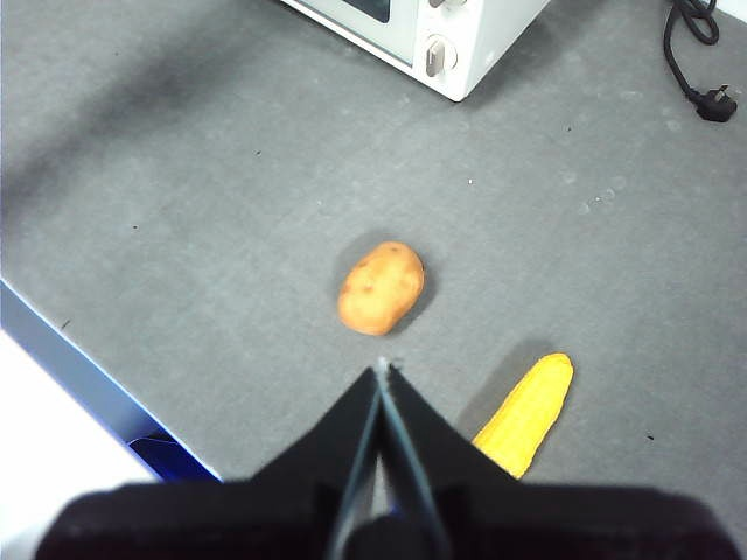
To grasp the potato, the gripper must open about 0.059 m.
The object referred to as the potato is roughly 0.088 m long.
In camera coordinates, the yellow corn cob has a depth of 0.411 m.
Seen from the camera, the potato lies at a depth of 0.445 m.
